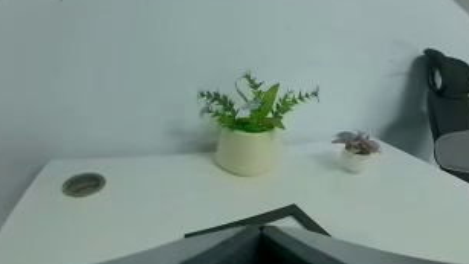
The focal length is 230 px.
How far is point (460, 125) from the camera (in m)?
0.652
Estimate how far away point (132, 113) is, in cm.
39.9
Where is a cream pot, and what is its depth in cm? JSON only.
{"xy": [246, 153], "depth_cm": 38.5}
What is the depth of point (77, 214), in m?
0.239
